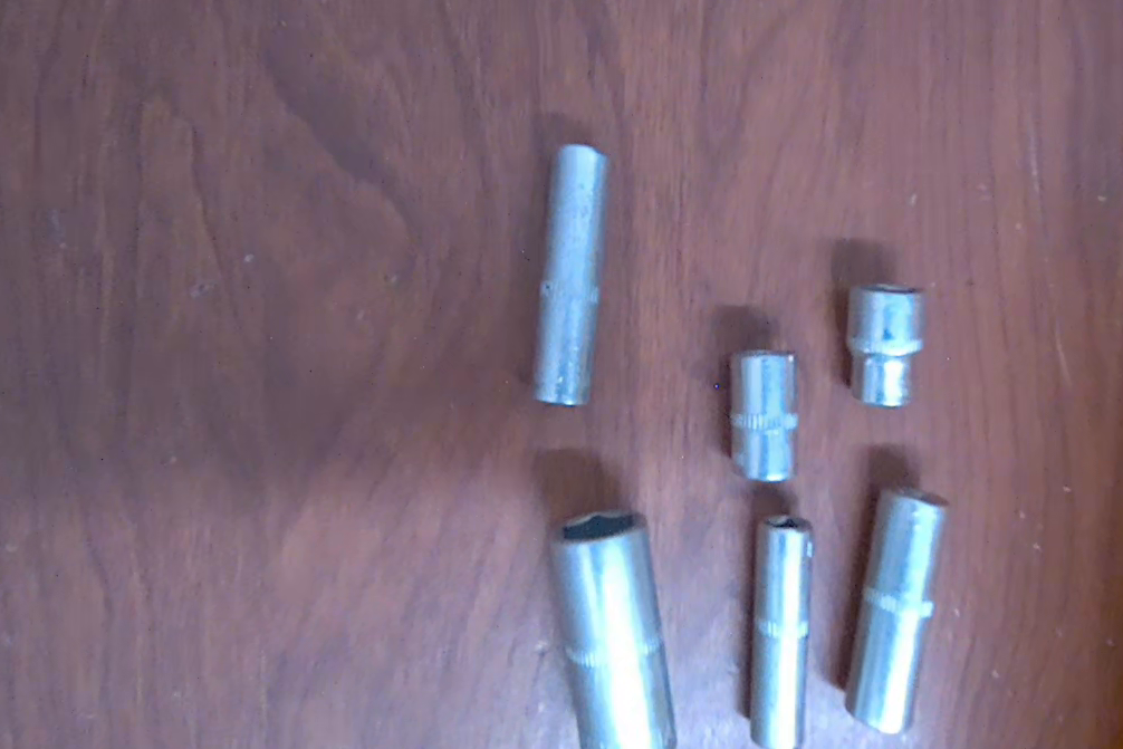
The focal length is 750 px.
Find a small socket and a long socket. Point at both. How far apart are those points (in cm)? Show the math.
Small socket: at (884, 335), depth ≈ 15.6 cm
Long socket: at (578, 167), depth ≈ 14.6 cm
Difference across the image ≈ 6.9 cm
Depth difference = 15.6 - 14.6 = 1.0 cm
Straight-line distance = √(difference across the image² + depth difference²) = √(6.9² + 1.0²) = 7.0 cm
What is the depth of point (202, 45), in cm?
14.1
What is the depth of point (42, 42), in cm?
13.7
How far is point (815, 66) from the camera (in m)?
0.163
